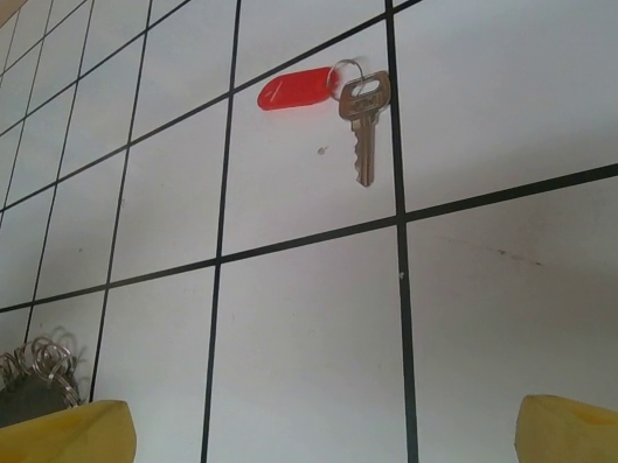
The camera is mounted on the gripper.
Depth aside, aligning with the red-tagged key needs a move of 6 mm left and 44 mm up.
